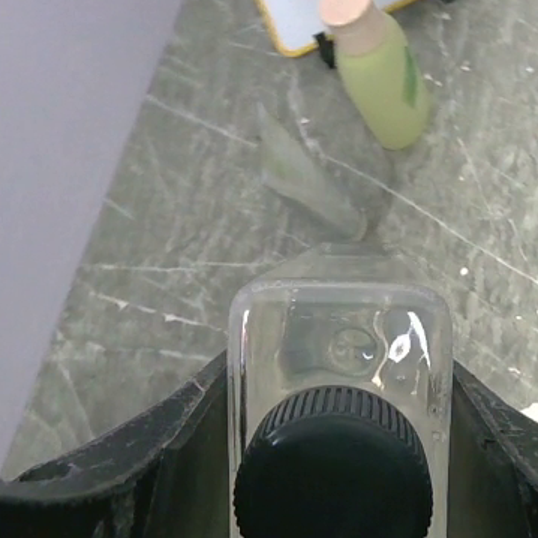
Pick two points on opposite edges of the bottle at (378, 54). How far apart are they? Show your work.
Physical size: about 6.6 cm
Opposite edges: (338, 72), (406, 43)
Apparent size = sqrt((406 - 338)^2 + (72 - 43)^2) = 74 px
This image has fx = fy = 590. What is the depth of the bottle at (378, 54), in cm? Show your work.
Depth = focal length * physical size / apparent size = 590 * 6.6 / 74 = 52.6 cm
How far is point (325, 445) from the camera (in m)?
0.104
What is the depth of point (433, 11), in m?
0.660
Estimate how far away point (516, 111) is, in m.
0.592
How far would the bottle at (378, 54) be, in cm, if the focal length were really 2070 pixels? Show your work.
Depth = focal length * physical size / apparent size = 2070 * 6.6 / 74 = 184.6 cm
